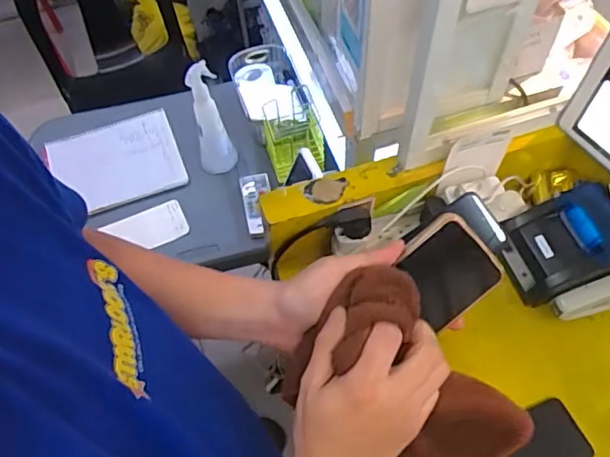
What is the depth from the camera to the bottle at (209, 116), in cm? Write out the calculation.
Opposite edges: (193, 63), (223, 173)
Physical size across the view ≈ 20.6 cm
Size in pixels = √((223 - 193)² + (173 - 63)²) = 114 px
Focal length ≈ 550 px
Depth = focal length · physical size / size in pixels = 550 · 20.6 / 114 = 99.4 cm
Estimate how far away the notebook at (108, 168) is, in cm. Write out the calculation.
Opposite edges: (51, 173), (173, 134)
Physical size across the view ≈ 25.4 cm
Size in pixels = √((173 - 51)² + (173 - 134)²) = 128 px
Depth = focal length · physical size / size in pixels = 550 · 25.4 / 128 = 109.1 cm
